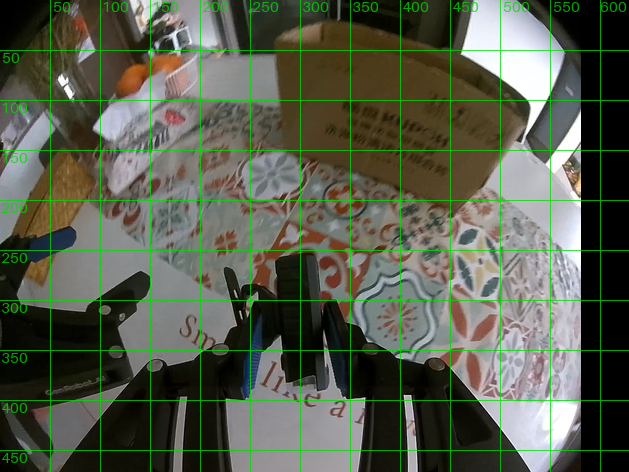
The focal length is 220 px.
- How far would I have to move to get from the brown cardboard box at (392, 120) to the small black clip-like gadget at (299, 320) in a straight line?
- 183 mm
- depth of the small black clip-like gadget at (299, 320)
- 93 mm
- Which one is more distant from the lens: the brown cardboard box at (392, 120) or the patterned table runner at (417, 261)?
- the patterned table runner
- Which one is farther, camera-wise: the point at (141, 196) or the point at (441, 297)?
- the point at (141, 196)
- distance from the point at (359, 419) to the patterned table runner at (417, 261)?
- 163 mm
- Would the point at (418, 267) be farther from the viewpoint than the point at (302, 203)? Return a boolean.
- false
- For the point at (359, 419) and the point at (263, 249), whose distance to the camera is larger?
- the point at (263, 249)
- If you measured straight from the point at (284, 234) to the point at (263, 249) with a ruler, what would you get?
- 26 mm
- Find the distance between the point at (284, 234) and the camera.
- 225 mm
